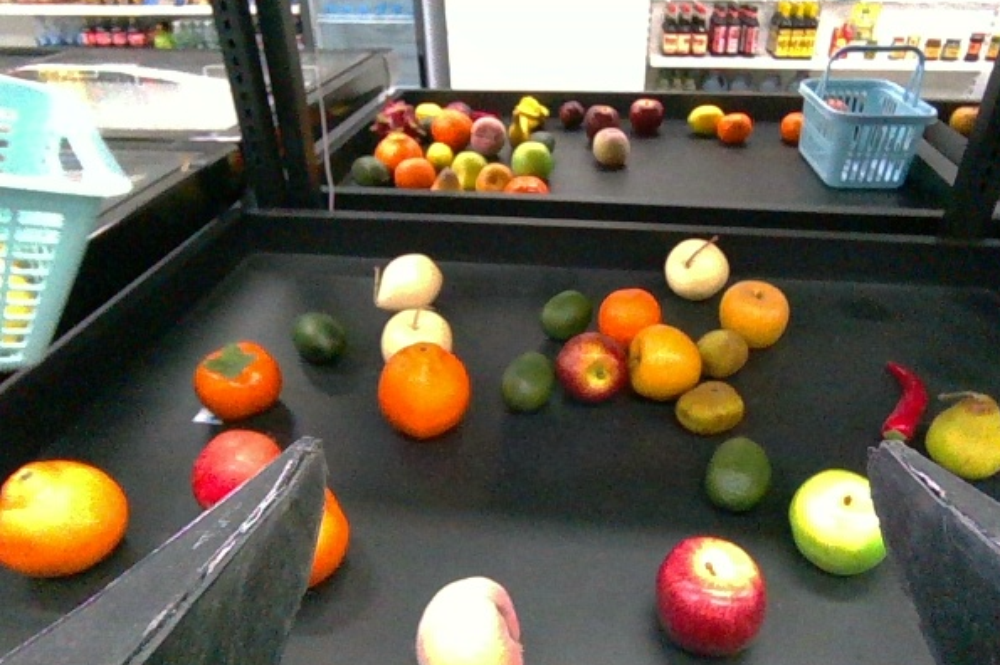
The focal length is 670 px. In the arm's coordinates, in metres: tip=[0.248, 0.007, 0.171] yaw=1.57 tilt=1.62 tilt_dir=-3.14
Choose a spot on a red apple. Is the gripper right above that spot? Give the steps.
Red apple: pixel (711, 585)
Where the gripper would land: below the picture
Error right in the picture ≈ 0.109 m
Error up in the picture ≈ 0.270 m
Picture right, in the arm's axes = (cos(yaw), sin(yaw)) = (cos(1.57), sin(1.57)) = (0.001, 1.000)
Picture up, in the arm's axes = (-sin(yaw), cos(yaw)) = (-1.000, 0.001)
Move = error right × picture right + error up × picture up = 0.109 × (0.001, 1.000) + 0.270 × (-1.000, 0.001) = (-0.270, 0.109) m
Goal = tip + move = (0.248, 0.007) + (-0.270, 0.109) = (-0.022, 0.116) m
Length of the move = √((-0.270)² + 0.109²) = 0.291 m
Lined up (within 0.02 m)? 0.291 ≥ 0.02, so no
